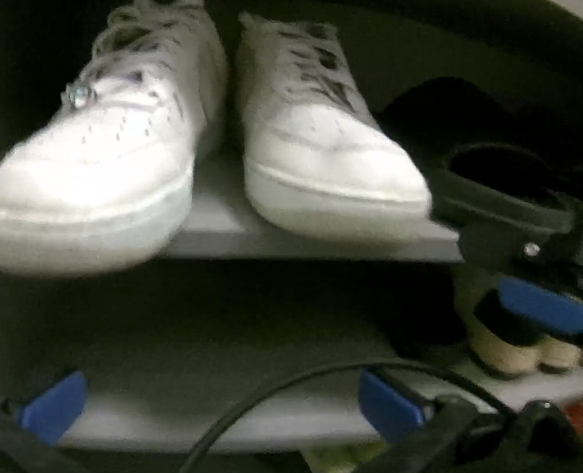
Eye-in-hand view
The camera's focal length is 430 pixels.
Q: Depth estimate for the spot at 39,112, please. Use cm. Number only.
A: 33.7
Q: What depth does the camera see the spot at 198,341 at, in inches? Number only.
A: 15.4
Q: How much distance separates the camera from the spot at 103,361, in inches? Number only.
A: 13.5
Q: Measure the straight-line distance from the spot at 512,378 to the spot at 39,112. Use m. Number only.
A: 0.555
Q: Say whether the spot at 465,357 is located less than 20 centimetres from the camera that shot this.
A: No.
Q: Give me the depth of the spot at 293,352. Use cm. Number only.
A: 40.3
